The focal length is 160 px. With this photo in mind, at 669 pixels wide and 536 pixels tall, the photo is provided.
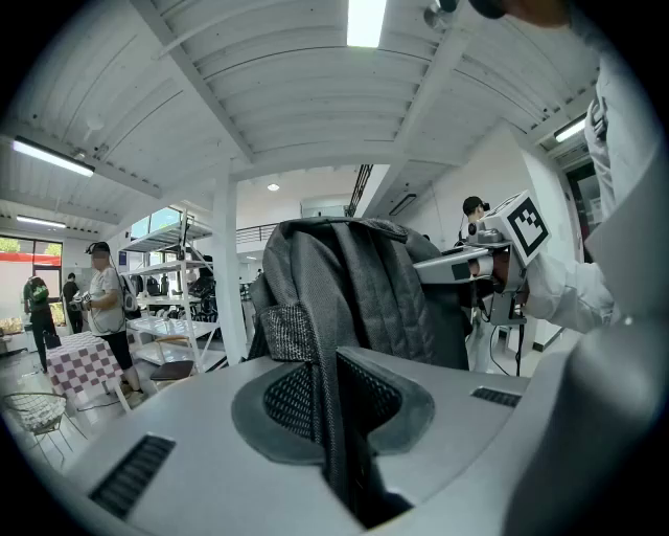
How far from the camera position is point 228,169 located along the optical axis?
5.537 feet

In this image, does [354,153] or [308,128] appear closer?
[308,128]

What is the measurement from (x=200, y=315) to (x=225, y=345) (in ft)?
2.698

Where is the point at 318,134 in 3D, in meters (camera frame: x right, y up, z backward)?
(-0.168, 1.636, -1.587)

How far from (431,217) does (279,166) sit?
310.4 centimetres

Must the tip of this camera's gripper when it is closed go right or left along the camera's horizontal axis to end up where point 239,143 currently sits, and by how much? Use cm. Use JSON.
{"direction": "left", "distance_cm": 104.9}

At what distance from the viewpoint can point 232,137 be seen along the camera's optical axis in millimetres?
1204

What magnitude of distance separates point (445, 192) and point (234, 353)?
4.292m

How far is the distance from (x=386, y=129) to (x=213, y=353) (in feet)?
12.343

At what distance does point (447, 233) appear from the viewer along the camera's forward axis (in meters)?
2.597

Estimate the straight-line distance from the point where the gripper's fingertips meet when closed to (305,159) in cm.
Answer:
218.0

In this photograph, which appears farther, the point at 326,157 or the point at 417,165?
the point at 417,165

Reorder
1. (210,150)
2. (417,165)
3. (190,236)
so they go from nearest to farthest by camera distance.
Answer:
(210,150) < (190,236) < (417,165)

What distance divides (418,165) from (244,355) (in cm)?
401.0

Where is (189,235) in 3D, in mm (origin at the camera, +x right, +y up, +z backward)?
(-1912, 446, -1673)

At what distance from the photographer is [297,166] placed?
185.8 centimetres

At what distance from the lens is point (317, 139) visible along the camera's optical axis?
167.8cm

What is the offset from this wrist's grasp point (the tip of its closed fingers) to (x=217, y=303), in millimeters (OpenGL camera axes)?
(-1406, -375, -1557)

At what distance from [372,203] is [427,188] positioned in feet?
4.186

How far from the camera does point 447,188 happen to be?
2.371 metres

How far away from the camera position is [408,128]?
1.375 m

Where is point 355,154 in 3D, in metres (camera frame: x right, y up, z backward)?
(0.303, 1.445, -1.737)

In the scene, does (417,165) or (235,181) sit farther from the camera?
(417,165)

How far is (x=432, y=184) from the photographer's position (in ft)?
9.092

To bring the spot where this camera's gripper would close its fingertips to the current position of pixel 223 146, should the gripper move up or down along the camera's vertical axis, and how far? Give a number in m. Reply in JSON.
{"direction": "up", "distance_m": 1.569}

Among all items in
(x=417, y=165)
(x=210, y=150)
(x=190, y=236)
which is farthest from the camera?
(x=417, y=165)

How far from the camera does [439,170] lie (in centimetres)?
233.2
